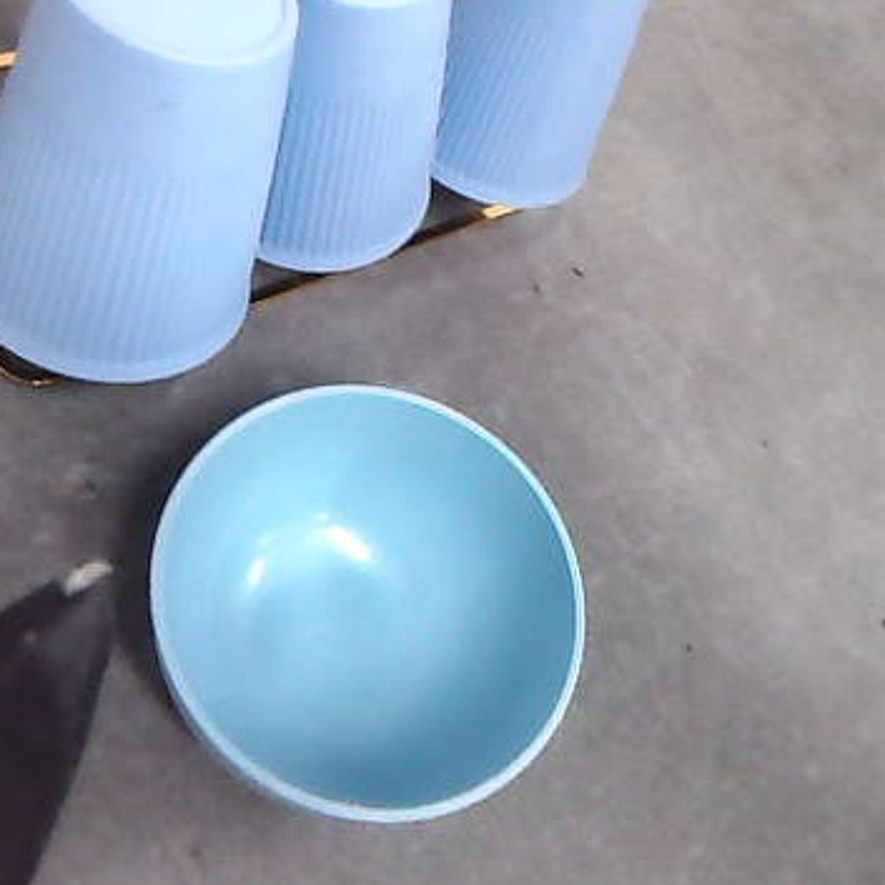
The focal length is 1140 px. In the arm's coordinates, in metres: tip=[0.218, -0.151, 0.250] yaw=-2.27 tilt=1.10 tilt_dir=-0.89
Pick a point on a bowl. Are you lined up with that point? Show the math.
Bowl: pixel (367, 600)
Where the gripper would land if lowered straight down: below the image
Gap right in the image ≈ 0.030 m
Gap up in the image ≈ 0.104 m
Image right, in the arm's axes = (cos(yaw), sin(yaw)) = (cos(-2.27), sin(-2.27)) = (-0.644, -0.765)
Image up, in the arm's axes = (-sin(yaw), cos(yaw)) = (0.765, -0.644)
Move = gap right × image right + gap up × image up = 0.030 × (-0.644, -0.765) + 0.104 × (0.765, -0.644) = (0.060, -0.090) m
Goal = tip + move = (0.218, -0.151) + (0.060, -0.090) = (0.278, -0.241) m
Distance to move = √(0.060² + (-0.090)²) = 0.108 m
Lined up (within 0.02 m)? 0.108 ≥ 0.02, so no
